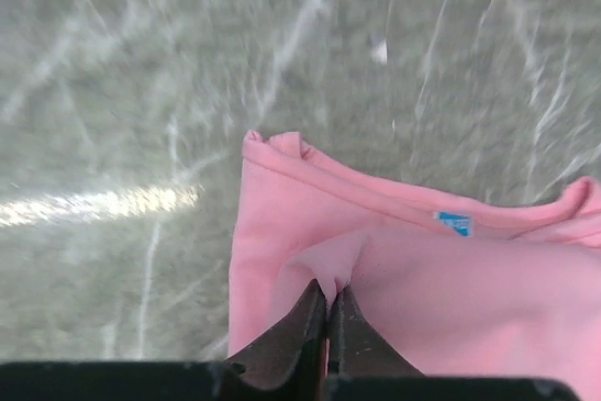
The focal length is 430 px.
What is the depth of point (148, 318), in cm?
19.6
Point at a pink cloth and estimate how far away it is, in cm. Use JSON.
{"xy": [543, 294], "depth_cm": 23.4}
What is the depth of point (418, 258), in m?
0.215
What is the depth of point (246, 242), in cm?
20.2
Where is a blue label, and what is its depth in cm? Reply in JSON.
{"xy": [459, 223], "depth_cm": 23.3}
